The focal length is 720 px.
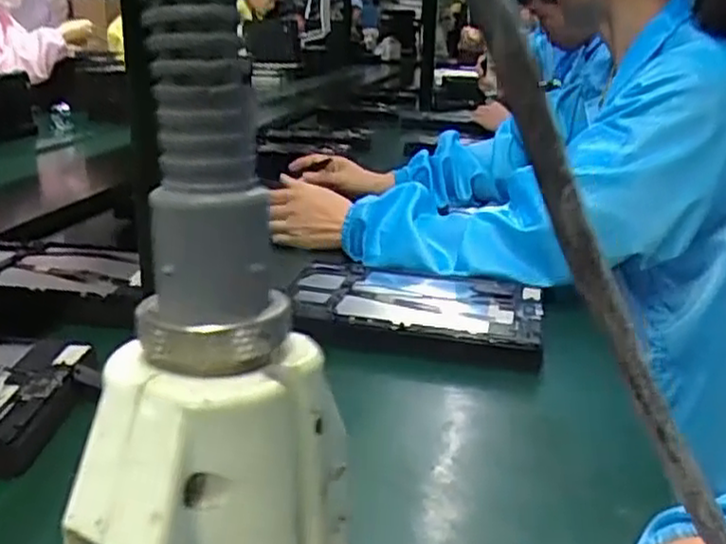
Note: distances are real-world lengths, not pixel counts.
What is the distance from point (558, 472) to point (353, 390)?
168 mm

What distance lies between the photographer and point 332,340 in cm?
61.4

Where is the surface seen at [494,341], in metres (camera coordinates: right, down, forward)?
(0.109, 0.058, 0.601)

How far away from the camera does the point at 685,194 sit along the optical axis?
707mm

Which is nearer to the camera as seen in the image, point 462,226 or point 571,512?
point 571,512

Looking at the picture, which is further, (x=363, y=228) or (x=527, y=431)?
(x=363, y=228)

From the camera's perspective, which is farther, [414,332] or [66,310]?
[66,310]

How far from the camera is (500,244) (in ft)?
2.451

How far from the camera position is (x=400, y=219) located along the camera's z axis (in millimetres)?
826

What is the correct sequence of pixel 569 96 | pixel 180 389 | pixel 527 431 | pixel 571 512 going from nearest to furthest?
pixel 180 389 → pixel 571 512 → pixel 527 431 → pixel 569 96

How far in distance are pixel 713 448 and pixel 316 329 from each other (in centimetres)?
58.4

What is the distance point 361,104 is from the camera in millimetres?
2120

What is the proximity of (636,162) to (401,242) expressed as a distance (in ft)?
0.825

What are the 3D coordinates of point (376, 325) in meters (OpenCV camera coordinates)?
(0.012, 0.046, 0.619)

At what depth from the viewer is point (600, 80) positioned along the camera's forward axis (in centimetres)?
93.5

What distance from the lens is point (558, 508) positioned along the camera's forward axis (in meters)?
0.434

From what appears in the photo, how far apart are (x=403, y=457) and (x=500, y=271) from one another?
0.297 m

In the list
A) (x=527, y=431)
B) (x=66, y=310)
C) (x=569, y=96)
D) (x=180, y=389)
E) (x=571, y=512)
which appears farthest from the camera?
(x=569, y=96)

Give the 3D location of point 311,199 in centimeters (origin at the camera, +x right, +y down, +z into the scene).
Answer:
(-6.0, -8.5, 84.8)

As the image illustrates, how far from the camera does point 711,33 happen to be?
2.442 feet

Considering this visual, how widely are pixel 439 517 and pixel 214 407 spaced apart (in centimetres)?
36.1

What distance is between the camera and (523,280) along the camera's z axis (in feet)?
2.386

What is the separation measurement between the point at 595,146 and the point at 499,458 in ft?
1.239
